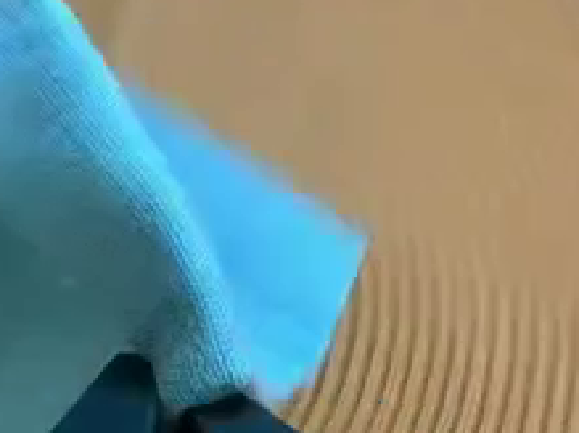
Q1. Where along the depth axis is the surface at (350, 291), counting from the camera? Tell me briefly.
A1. From where the picture was taken, the surface at (350, 291) is about 0.245 metres away.

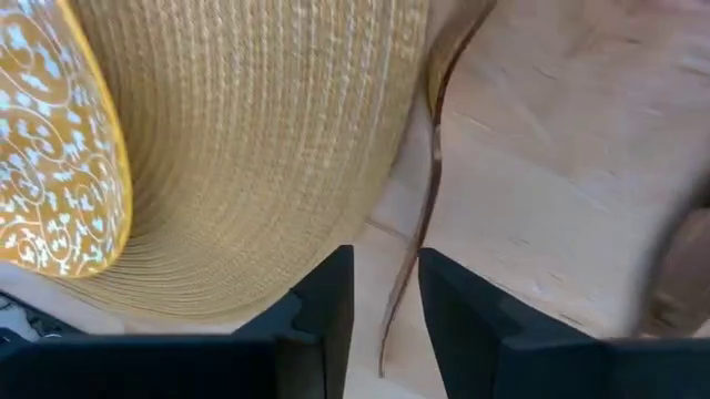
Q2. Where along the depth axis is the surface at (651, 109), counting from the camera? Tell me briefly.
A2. From where the picture was taken, the surface at (651, 109) is about 0.084 metres away.

